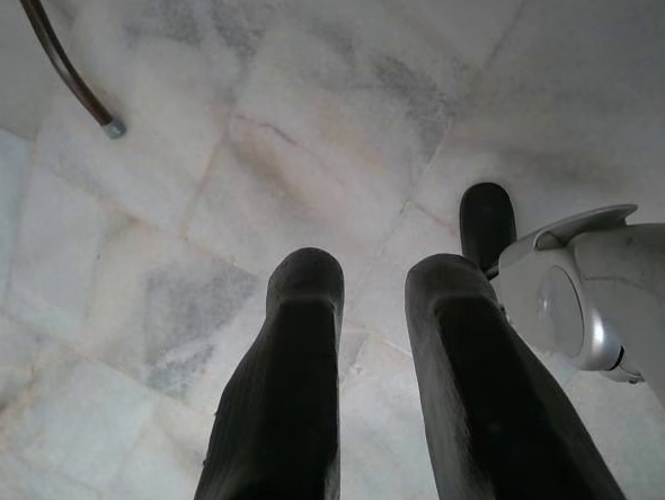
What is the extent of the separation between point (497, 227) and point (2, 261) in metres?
0.716

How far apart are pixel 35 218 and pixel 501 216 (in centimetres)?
65.4

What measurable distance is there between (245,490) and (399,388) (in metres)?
0.583

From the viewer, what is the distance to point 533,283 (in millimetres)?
298

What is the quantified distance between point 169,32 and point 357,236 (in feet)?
1.202

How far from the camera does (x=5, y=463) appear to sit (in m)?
0.759

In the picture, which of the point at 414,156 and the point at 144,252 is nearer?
the point at 414,156

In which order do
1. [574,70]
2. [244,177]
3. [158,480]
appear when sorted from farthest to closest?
[158,480]
[244,177]
[574,70]

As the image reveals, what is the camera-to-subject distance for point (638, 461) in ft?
1.938

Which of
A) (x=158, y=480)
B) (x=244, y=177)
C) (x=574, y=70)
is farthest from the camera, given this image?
(x=158, y=480)

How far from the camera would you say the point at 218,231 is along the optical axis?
0.639 m

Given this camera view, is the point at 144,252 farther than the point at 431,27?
Yes

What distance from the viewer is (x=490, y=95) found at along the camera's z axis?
0.553 meters

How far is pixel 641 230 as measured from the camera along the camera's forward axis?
0.215 meters

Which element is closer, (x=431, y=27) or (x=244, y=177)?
(x=431, y=27)

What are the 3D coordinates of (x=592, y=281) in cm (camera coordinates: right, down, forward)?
(13.4, 1.6, 23.2)

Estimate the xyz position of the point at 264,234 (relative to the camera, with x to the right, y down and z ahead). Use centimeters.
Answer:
(-9.2, -2.2, 62.8)

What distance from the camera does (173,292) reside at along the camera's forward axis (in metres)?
0.664

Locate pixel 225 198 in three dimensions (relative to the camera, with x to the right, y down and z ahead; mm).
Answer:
(-145, -71, 630)

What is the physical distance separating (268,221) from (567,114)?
0.397 meters

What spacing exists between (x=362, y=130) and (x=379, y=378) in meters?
0.334

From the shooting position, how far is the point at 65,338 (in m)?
0.704

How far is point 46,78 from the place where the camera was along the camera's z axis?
0.642 m
